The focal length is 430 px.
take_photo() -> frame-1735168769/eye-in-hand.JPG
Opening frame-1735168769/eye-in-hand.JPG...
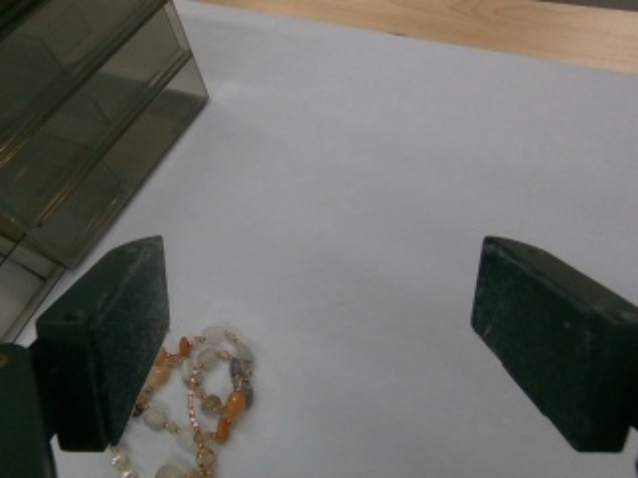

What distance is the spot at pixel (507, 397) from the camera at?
16.0 cm.

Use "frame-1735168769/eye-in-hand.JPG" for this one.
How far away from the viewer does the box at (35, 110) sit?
16.5 cm.

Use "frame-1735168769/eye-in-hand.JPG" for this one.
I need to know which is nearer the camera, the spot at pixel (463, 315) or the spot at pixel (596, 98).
The spot at pixel (463, 315).

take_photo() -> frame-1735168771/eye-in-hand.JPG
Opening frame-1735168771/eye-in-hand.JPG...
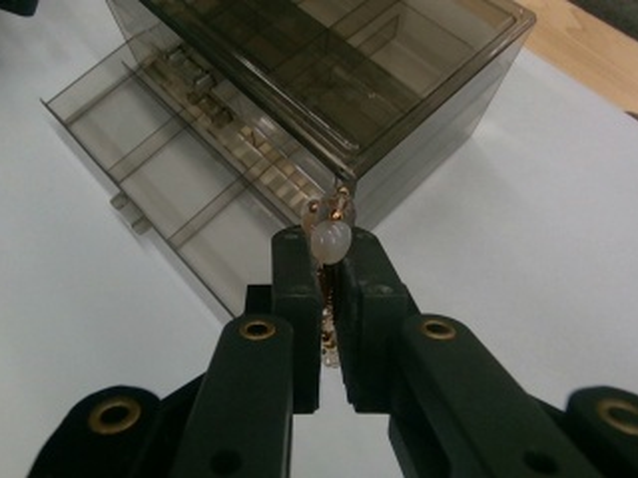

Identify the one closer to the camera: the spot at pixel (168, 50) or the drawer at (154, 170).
The spot at pixel (168, 50).

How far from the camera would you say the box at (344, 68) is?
21.7 cm.

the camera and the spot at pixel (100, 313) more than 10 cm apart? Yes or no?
Yes.

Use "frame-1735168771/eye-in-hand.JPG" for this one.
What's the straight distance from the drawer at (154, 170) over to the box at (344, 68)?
16.2 cm.

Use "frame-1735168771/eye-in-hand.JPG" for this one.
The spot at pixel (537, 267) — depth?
27.9 cm.

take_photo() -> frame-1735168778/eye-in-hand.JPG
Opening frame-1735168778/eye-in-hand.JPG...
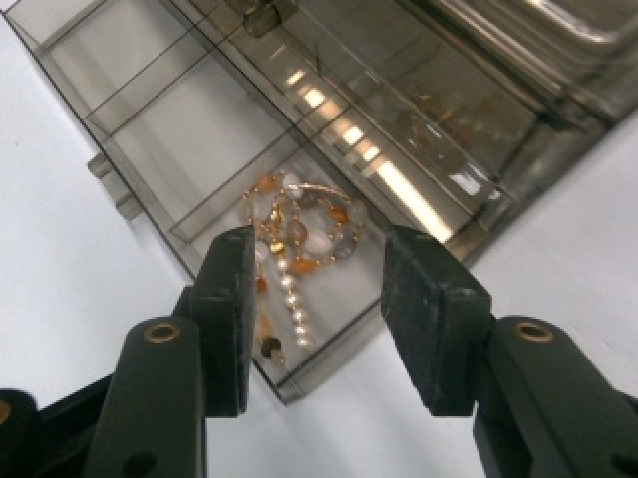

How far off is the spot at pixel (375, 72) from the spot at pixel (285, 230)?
7.8 cm.

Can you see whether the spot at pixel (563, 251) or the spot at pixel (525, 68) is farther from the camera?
The spot at pixel (563, 251).

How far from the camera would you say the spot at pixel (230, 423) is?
15.8 cm.

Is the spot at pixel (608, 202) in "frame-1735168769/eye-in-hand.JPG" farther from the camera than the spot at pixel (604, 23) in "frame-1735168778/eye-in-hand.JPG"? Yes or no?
Yes.

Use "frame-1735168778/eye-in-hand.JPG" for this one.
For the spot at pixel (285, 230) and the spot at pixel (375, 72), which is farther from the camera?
The spot at pixel (285, 230).

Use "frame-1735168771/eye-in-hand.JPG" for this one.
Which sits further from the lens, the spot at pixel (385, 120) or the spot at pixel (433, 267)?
The spot at pixel (433, 267).

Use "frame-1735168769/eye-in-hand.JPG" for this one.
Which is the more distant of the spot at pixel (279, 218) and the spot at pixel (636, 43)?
The spot at pixel (636, 43).

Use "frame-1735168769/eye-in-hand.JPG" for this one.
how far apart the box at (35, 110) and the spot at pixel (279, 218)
11.4 cm.

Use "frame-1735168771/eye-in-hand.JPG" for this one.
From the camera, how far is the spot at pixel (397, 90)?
20.7 cm.

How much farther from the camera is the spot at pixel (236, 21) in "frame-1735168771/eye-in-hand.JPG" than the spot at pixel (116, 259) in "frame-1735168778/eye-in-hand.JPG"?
4.3 cm.

